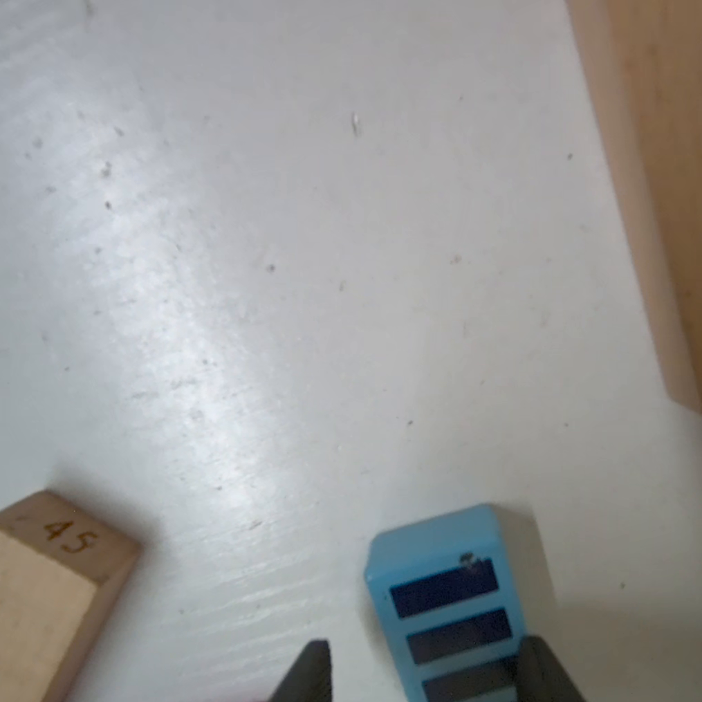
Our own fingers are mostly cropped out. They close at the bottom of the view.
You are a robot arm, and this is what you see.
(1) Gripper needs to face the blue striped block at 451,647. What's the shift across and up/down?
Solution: 0.3 inches to the right, 0.2 inches up
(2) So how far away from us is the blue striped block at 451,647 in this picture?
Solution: Around 3.7 inches
